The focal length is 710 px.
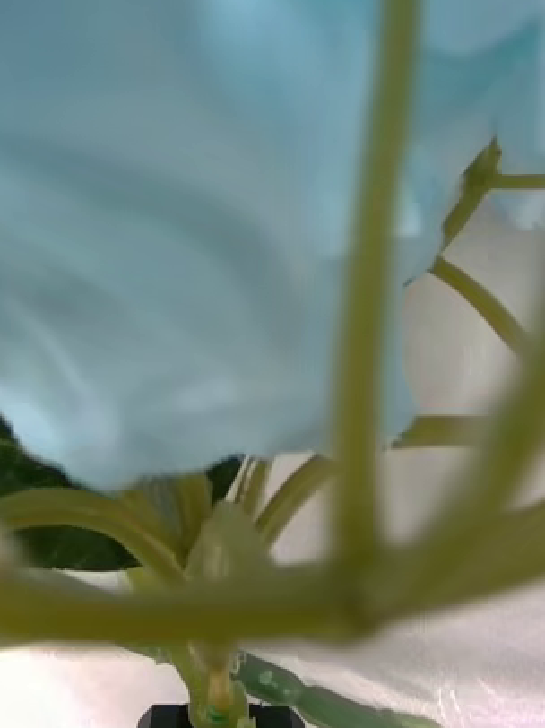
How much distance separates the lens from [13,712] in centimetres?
12.5

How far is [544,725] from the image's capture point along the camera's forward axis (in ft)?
0.369

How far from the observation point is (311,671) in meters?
0.115

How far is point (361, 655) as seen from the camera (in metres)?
0.113

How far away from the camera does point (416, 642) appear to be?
0.111 meters

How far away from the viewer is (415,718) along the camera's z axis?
11.5 cm
